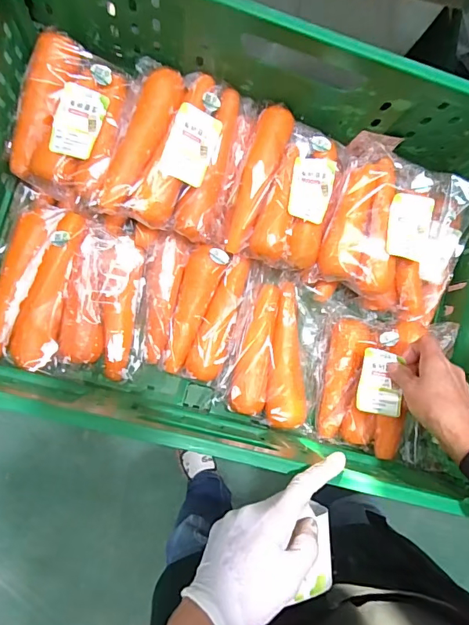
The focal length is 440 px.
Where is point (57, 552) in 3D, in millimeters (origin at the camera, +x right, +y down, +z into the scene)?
(-448, 607, 1101)

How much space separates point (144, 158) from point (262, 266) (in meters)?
0.19

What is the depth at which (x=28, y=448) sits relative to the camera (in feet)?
3.56

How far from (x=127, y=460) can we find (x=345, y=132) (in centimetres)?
91.4

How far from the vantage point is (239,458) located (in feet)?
1.20

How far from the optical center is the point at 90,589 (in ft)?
3.54

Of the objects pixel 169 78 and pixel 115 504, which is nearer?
pixel 169 78

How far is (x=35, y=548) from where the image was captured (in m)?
1.09

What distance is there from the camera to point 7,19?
43.0cm

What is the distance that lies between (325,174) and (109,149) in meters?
0.25

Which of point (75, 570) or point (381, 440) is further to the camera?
point (75, 570)

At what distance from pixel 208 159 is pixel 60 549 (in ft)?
3.50

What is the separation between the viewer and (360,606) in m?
0.38

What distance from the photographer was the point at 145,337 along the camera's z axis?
0.54m

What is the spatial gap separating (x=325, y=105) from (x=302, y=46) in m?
0.08

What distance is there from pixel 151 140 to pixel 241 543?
40.0cm

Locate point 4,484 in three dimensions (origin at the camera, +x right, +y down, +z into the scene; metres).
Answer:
(-0.567, 0.425, 1.076)

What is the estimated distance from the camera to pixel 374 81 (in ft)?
1.46

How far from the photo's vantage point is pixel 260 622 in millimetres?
292

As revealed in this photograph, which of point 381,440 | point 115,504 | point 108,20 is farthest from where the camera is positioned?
point 115,504

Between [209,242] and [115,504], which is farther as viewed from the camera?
[115,504]

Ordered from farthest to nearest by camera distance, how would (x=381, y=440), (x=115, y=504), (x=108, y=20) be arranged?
1. (x=115, y=504)
2. (x=381, y=440)
3. (x=108, y=20)

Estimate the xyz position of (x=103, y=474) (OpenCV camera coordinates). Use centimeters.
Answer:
(-33.1, 41.1, 110.2)
